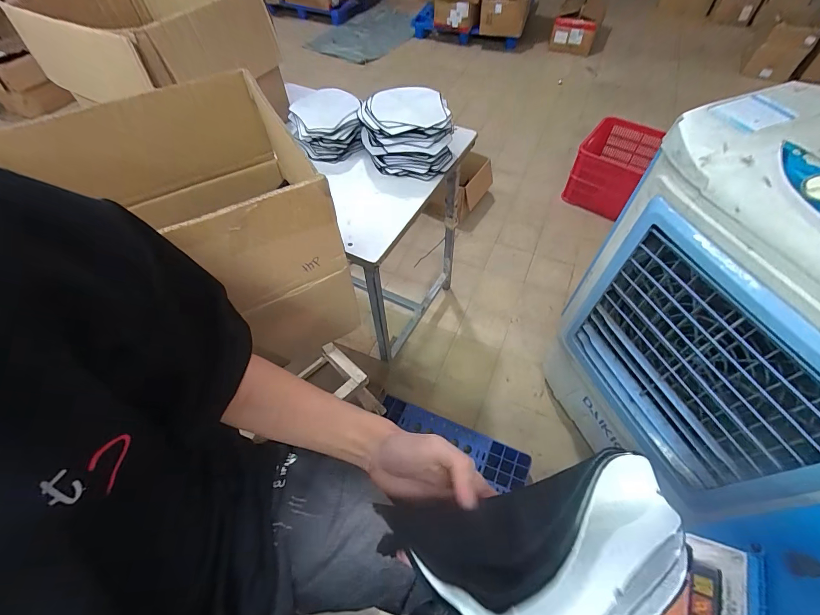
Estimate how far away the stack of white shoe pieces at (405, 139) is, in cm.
98.7
